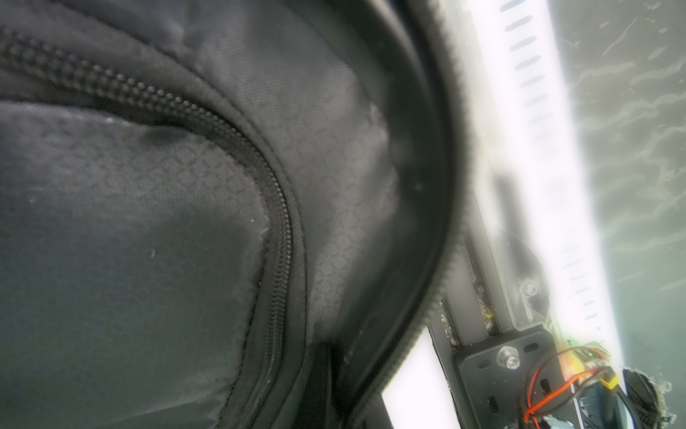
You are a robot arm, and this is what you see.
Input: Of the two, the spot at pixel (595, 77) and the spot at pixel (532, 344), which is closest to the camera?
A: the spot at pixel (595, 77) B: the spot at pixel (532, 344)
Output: A
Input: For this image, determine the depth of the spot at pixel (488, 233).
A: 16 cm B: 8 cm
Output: A
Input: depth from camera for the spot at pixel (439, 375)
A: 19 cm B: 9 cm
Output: A
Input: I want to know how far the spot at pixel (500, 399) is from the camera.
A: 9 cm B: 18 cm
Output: B
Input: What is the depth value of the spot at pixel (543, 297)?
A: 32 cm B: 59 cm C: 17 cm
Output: C
